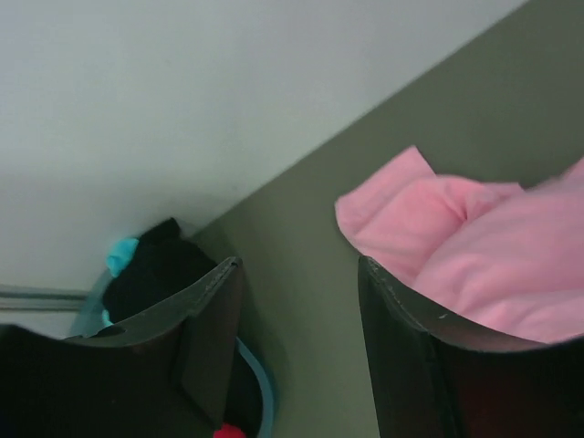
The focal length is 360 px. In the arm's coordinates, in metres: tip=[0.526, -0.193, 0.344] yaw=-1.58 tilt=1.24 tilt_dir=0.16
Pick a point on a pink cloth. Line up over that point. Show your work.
Pink cloth: pixel (494, 251)
Where the gripper would land: (418, 314)
Gap right in the picture ≈ 0.087 m
Gap up in the picture ≈ 0.054 m
Picture right, in the arm's axes = (cos(yaw), sin(yaw)) = (cos(-1.58), sin(-1.58)) = (-0.009, -1.000)
Picture up, in the arm's axes = (-sin(yaw), cos(yaw)) = (1.000, -0.009)
Move = gap right × picture right + gap up × picture up = 0.087 × (-0.009, -1.000) + 0.054 × (1.000, -0.009) = (0.053, -0.087) m
Target = tip + move = (0.526, -0.193) + (0.053, -0.087) = (0.579, -0.280) m
Distance to move = √(0.053² + (-0.087)²) = 0.102 m
Lined up to begin with (within 0.02 m)? 0.102 ≥ 0.02, so no
